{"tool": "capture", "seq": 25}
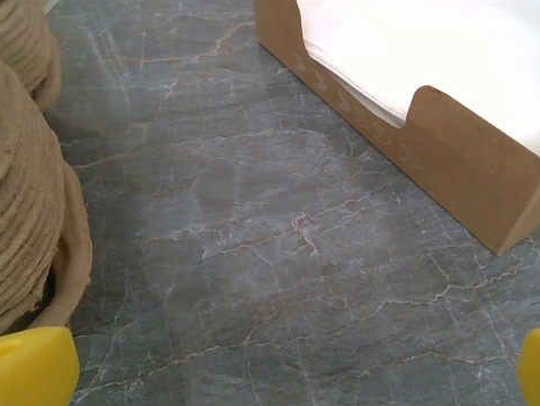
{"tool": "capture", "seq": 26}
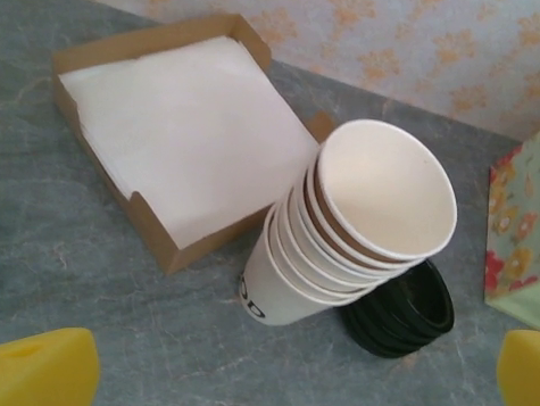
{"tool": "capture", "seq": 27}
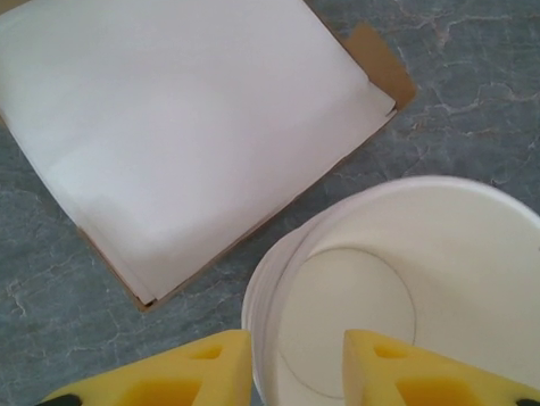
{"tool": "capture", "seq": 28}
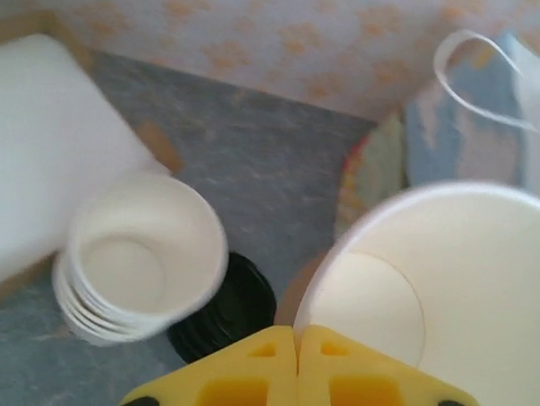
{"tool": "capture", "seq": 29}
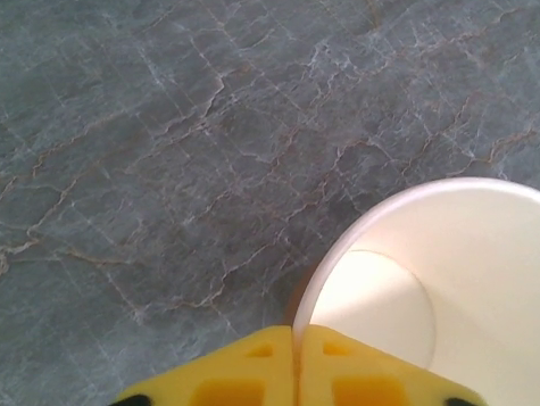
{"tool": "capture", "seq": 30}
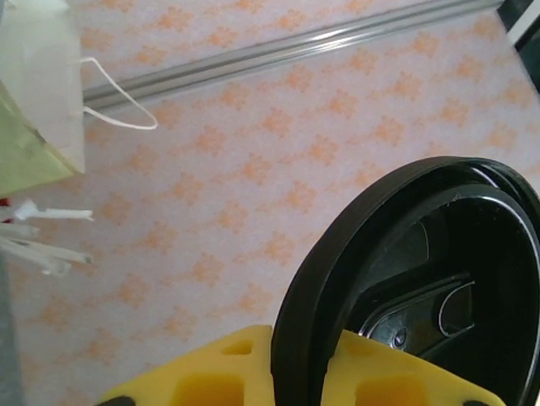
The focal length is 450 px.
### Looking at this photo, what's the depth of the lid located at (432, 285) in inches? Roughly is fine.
4

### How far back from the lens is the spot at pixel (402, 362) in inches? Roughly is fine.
3

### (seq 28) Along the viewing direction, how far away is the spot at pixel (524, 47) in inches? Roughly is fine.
16

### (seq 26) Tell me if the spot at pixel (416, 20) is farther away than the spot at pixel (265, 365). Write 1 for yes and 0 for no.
1

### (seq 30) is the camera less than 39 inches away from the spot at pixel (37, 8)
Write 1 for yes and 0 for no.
1

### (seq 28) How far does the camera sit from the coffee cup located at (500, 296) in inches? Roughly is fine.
5

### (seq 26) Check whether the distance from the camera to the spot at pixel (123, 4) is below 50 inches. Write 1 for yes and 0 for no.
1

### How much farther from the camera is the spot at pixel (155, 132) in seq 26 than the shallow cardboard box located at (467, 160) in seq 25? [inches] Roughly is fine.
9

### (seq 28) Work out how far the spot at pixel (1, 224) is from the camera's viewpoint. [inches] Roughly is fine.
15

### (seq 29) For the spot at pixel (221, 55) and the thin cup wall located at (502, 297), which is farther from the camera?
spot at pixel (221, 55)

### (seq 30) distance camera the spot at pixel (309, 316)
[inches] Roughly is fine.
3

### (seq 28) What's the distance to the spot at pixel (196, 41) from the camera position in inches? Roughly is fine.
21

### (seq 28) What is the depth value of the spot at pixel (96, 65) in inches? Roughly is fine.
20

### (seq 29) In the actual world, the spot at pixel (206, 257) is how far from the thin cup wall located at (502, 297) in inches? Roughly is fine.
4

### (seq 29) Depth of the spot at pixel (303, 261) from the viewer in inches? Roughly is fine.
7

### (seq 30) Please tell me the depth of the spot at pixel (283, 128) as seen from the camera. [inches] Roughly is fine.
31

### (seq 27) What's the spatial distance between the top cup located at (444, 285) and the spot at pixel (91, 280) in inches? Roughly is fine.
9

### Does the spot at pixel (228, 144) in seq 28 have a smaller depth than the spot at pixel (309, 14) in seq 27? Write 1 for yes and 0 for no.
0

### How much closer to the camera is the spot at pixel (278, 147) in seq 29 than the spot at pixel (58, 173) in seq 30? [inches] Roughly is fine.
6

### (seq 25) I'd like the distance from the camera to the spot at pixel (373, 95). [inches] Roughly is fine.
8

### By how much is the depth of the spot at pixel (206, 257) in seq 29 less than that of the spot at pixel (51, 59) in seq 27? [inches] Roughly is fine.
4

